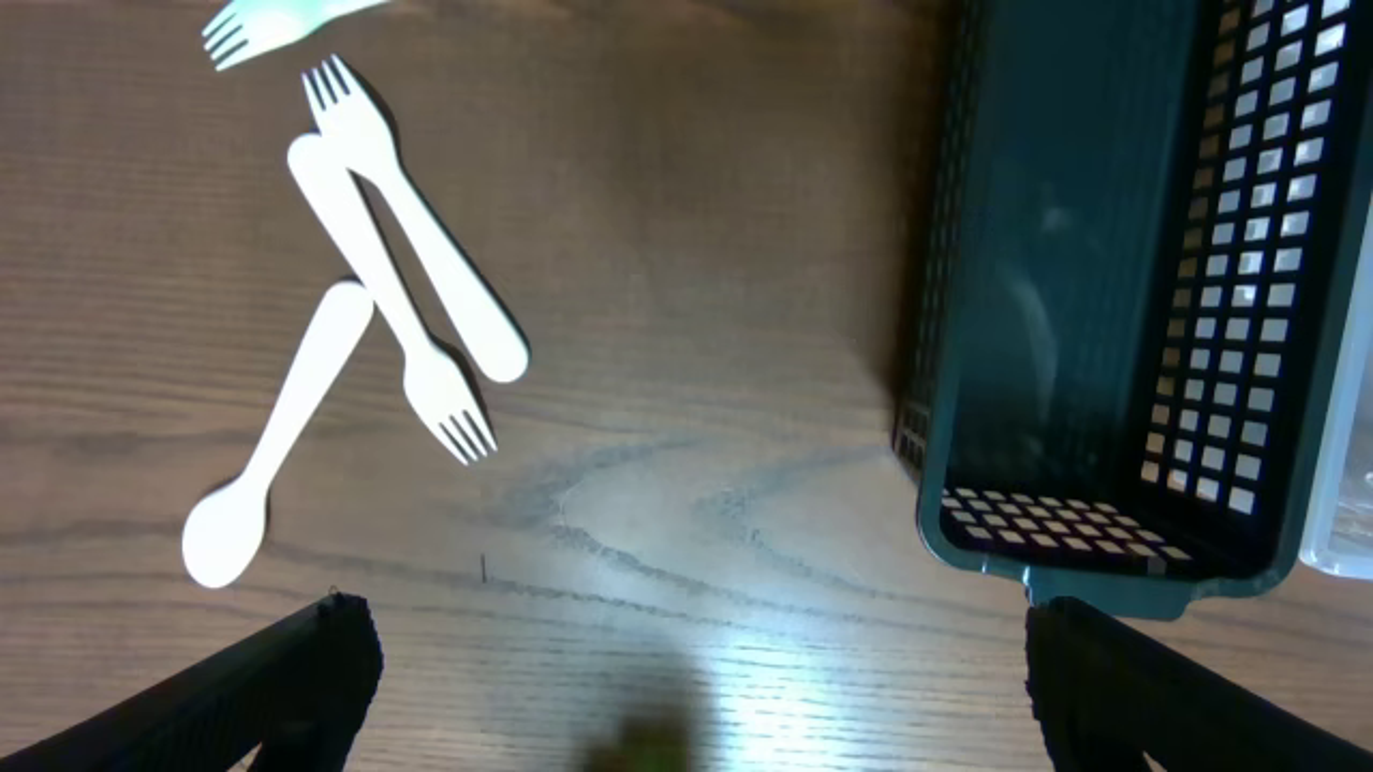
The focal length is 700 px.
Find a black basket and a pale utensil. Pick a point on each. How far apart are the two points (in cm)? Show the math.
Black basket: pixel (1155, 159), depth ≈ 30.0 cm
Pale utensil: pixel (226, 524), depth ≈ 32.2 cm
Difference in the image plane ≈ 45.0 cm
Depth difference = 32.2 − 30.0 = 2.2 cm
Total distance = √(difference in the image plane² + depth difference²) = √(45.0² + 2.2²) = 45.1 cm
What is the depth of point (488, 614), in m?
0.326
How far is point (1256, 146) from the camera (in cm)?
25.8
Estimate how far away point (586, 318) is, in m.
0.312
